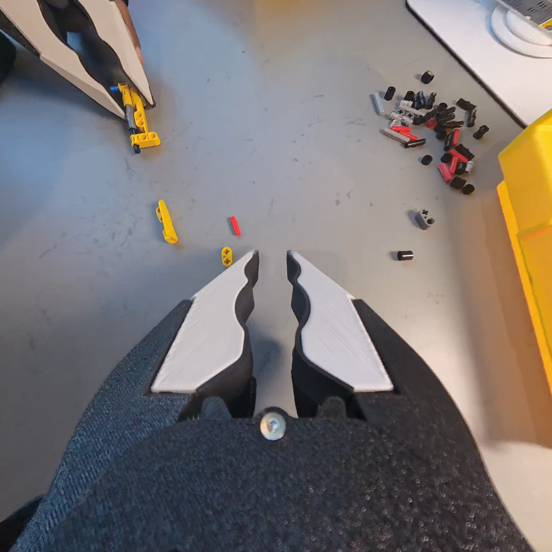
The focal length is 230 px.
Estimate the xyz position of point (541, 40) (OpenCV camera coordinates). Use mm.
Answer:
(247, -220, 216)

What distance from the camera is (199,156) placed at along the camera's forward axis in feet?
0.682

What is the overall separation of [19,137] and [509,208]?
42.8 centimetres

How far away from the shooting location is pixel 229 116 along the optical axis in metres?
0.219

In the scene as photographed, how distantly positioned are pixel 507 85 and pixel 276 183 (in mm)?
232

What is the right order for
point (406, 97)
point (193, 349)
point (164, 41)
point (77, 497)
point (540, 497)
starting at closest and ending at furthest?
point (77, 497) < point (193, 349) < point (540, 497) < point (406, 97) < point (164, 41)

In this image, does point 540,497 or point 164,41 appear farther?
point 164,41

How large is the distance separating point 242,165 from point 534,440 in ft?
0.923

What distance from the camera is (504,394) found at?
0.493 feet

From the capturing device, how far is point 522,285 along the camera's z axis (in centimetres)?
16.6

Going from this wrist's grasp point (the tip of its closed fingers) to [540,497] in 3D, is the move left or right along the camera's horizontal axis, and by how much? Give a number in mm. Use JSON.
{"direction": "right", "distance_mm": 155}

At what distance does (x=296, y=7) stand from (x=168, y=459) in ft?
1.291

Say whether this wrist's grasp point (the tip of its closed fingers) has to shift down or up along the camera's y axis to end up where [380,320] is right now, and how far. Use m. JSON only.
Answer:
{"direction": "down", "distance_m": 0.031}

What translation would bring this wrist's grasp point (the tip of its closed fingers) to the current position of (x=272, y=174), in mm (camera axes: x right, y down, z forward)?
(-3, -74, 48)

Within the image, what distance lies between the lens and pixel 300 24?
24.8 centimetres

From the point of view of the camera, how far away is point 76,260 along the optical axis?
0.608 feet

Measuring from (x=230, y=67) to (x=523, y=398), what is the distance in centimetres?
36.5

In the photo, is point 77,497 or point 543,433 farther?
point 543,433

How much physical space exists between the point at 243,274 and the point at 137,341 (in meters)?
0.113

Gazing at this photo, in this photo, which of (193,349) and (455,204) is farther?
(455,204)

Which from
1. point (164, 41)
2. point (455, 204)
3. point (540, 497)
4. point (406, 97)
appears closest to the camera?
point (540, 497)

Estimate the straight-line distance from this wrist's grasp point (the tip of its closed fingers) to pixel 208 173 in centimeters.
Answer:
10.9

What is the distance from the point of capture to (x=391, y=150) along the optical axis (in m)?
0.203

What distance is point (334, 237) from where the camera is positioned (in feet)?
0.602

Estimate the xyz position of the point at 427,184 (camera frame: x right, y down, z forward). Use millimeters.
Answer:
(126, -76, 192)

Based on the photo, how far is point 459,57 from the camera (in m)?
0.223

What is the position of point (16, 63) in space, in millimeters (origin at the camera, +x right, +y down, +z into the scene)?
(-275, -225, 245)
